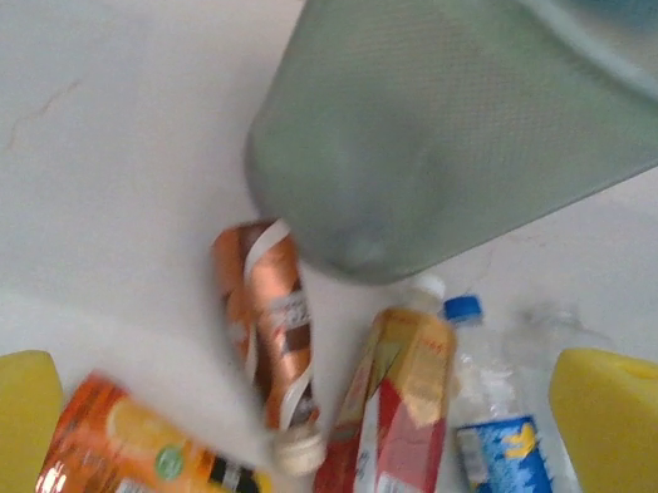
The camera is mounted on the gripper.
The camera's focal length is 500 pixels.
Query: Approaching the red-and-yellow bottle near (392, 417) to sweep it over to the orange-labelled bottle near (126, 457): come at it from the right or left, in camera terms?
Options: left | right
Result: right
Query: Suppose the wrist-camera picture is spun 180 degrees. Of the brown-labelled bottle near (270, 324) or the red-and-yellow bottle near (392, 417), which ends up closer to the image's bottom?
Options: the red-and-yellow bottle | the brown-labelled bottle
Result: the brown-labelled bottle
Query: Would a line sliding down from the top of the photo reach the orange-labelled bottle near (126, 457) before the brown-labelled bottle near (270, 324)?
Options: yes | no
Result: no
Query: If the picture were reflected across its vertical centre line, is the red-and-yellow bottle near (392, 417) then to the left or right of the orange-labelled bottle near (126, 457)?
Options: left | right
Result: left
